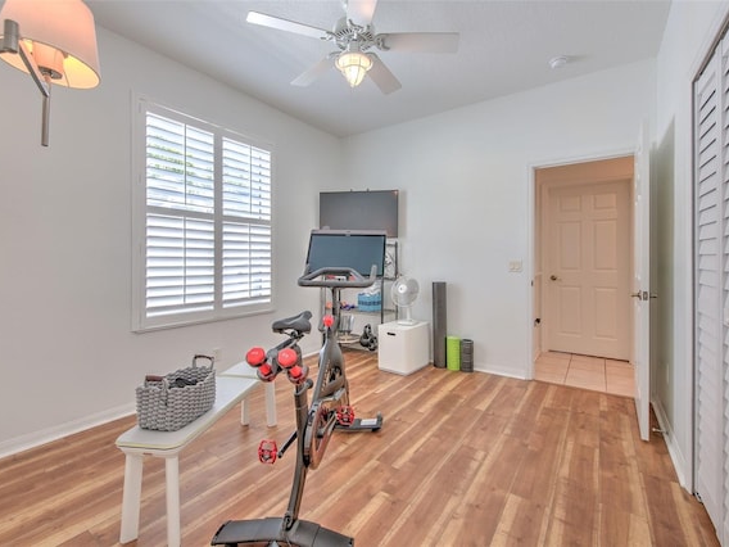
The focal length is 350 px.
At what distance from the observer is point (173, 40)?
2600 millimetres

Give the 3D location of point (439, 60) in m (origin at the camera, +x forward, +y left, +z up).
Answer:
(2.89, -0.62, 1.75)

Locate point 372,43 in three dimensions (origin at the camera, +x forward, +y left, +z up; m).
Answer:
(2.03, -0.05, 1.34)

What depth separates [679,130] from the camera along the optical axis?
191cm

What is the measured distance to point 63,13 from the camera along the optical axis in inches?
31.2

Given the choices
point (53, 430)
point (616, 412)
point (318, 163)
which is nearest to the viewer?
point (53, 430)

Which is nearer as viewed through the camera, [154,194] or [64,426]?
[64,426]

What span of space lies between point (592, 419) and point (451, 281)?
1800 millimetres

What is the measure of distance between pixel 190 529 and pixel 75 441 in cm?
134

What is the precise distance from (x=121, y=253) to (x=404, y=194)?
2.95m

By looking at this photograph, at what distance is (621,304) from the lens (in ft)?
13.5

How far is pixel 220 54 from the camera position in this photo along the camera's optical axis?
2.78 meters

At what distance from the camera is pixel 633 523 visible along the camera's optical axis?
154cm

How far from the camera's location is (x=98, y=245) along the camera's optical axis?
245 cm

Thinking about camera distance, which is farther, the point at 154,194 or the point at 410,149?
the point at 410,149

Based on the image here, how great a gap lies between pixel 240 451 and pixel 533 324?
286cm

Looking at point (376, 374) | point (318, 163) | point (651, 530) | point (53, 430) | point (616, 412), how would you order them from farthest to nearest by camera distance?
point (318, 163), point (376, 374), point (616, 412), point (53, 430), point (651, 530)

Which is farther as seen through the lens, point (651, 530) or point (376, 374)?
point (376, 374)

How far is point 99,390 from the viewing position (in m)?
2.46

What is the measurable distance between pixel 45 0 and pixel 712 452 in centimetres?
262

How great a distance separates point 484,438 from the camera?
7.51 feet

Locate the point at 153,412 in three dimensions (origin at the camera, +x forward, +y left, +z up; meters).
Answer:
(1.46, 0.89, -0.59)

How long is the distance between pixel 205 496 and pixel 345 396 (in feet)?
2.89
